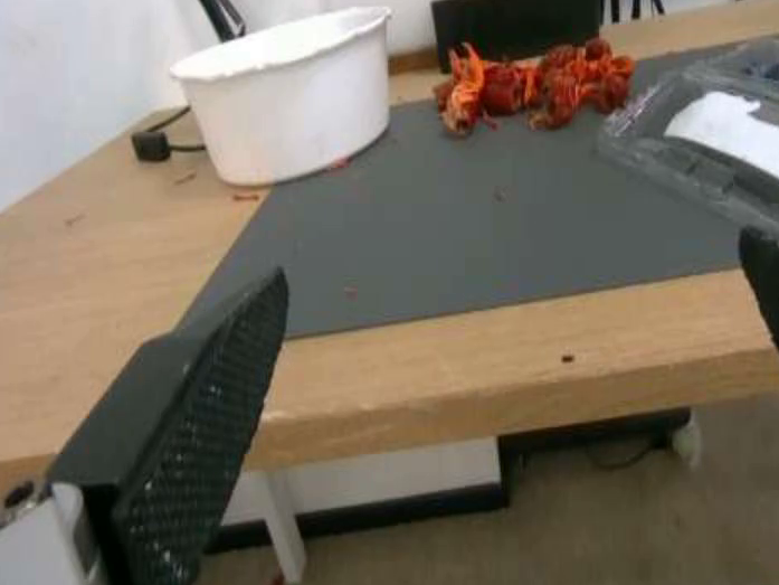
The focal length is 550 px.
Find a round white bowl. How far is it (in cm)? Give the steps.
Location: (292, 90)
Endpoints: (199, 129), (387, 69)
Apparent span = √((387 − 199)² + (129 − 69)²) = 197 px
Physical span ≈ 18.4 cm
Distance from the camera = focal length × physical span / apparent span = 550 × 18.4 / 197 = 51.4 cm
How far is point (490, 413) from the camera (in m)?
0.259
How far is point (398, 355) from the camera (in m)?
0.288
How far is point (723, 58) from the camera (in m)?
0.493
